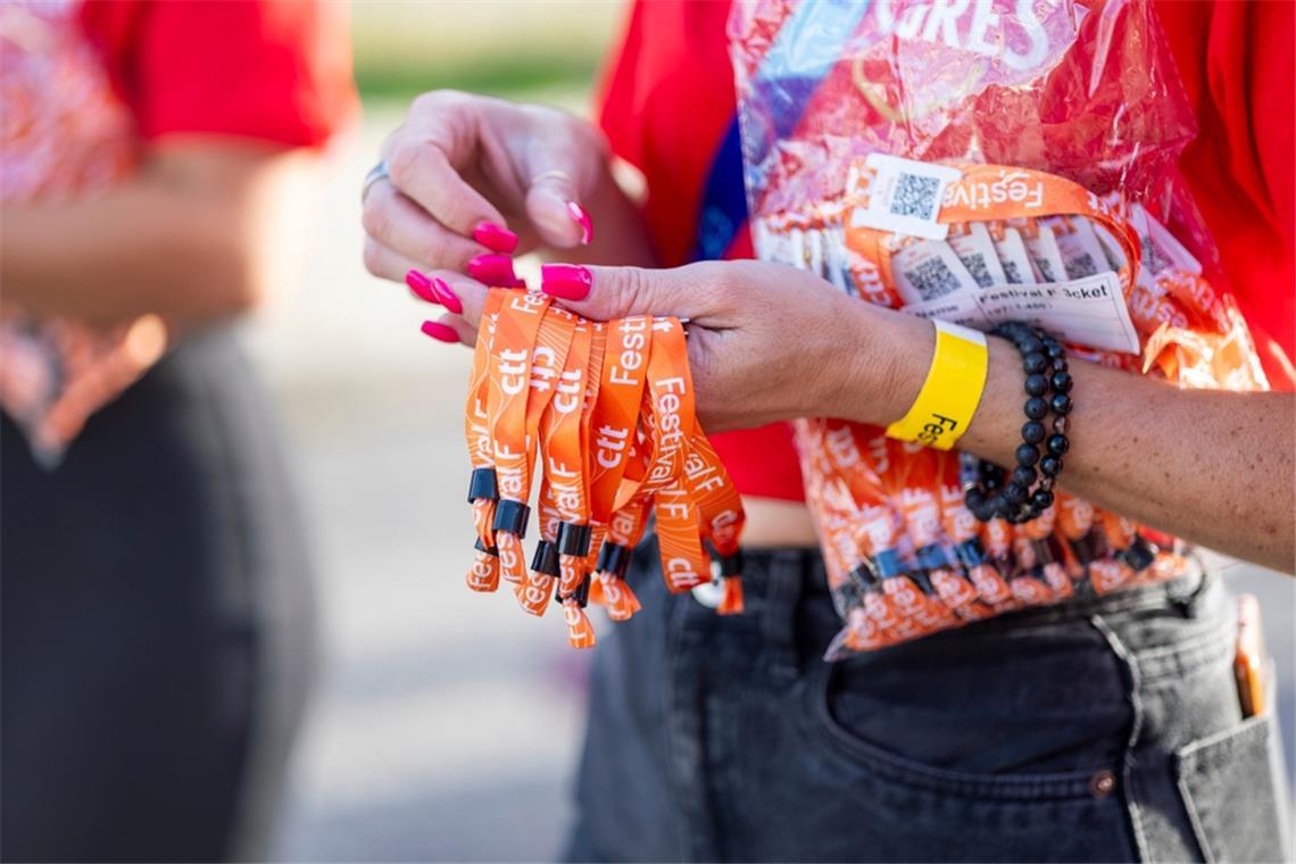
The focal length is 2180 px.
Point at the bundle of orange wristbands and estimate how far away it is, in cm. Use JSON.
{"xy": [591, 462], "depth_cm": 71.8}
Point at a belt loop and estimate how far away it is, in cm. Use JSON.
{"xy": [781, 613], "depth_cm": 84.0}
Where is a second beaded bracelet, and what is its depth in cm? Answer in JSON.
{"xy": [1036, 435], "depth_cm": 74.3}
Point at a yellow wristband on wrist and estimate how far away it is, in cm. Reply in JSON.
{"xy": [946, 389], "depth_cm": 74.4}
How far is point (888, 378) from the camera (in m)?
0.745
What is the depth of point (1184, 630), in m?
0.819
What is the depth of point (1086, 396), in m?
0.750
